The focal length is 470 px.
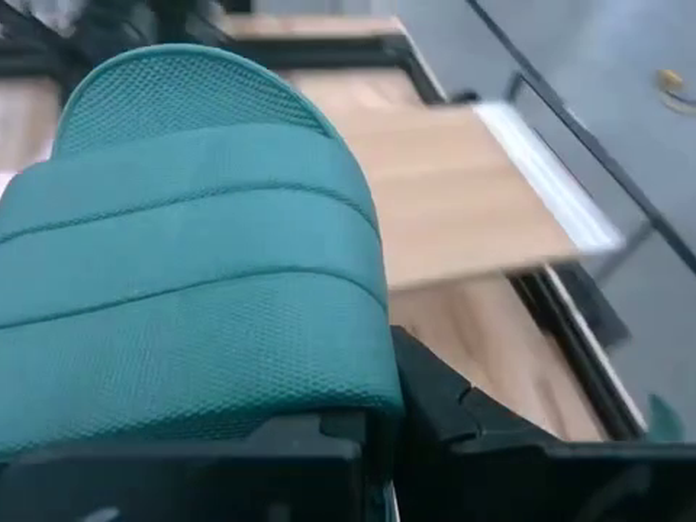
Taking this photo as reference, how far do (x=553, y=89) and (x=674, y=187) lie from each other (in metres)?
0.794

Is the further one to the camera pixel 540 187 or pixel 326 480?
pixel 540 187

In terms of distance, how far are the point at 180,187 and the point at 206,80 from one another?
0.090 ft

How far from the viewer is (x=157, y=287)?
8.1 cm

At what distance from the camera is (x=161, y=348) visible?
0.075 metres

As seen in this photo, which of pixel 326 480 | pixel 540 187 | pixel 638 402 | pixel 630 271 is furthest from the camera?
pixel 630 271

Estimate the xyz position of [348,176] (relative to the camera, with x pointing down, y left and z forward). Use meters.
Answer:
(-0.018, 0.000, 0.103)

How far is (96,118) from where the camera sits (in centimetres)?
10.2

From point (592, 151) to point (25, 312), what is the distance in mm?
2547

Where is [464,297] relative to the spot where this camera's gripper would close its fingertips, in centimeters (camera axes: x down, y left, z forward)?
(2.1, -12.1, 40.8)

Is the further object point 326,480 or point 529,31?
point 529,31

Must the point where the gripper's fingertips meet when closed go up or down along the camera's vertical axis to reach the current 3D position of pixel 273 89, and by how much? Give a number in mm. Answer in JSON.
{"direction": "up", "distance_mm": 57}

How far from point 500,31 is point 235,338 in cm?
327.2

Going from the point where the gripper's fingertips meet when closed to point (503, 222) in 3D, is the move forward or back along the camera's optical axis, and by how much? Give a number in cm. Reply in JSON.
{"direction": "forward", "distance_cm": 27.5}

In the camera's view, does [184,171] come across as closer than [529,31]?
Yes

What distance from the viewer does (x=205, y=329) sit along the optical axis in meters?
0.076

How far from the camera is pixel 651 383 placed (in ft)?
4.986

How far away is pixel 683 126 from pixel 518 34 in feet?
3.486

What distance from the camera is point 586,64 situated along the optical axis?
2773mm

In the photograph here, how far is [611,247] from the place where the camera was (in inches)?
14.87

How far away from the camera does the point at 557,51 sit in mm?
2827

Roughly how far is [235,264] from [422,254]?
0.920ft

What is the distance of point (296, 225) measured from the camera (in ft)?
0.288

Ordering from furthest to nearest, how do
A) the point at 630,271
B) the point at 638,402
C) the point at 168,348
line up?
the point at 630,271 > the point at 638,402 > the point at 168,348

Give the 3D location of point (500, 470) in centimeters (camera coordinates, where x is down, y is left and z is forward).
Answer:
(2.0, -1.5, 4.6)

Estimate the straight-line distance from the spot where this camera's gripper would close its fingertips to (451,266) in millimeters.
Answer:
250

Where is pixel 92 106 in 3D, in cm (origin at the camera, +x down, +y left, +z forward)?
(-3.4, 5.7, 10.2)
